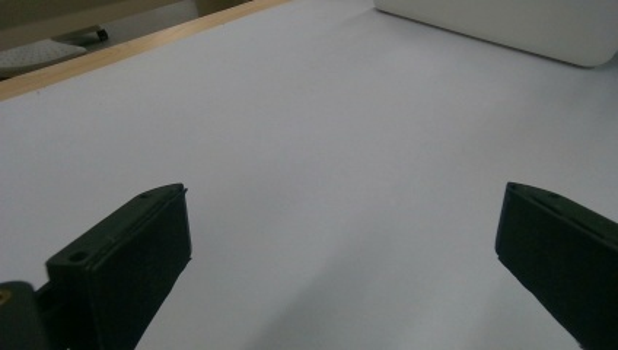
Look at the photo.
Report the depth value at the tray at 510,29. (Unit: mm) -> It's 323 mm away.
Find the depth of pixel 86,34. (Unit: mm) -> About 1698 mm from the camera.
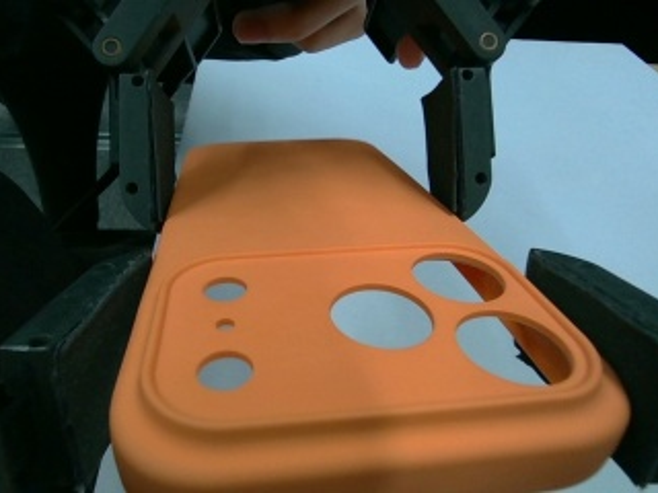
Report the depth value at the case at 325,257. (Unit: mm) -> It's 86 mm away.
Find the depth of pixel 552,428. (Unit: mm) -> About 60 mm from the camera.
